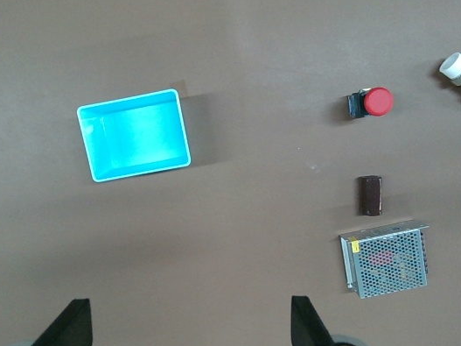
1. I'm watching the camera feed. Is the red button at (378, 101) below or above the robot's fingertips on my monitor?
In the shot, the red button at (378, 101) is above the robot's fingertips.
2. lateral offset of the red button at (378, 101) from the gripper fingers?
235 millimeters to the right, approximately.
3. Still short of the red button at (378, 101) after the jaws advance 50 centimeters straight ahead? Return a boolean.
False
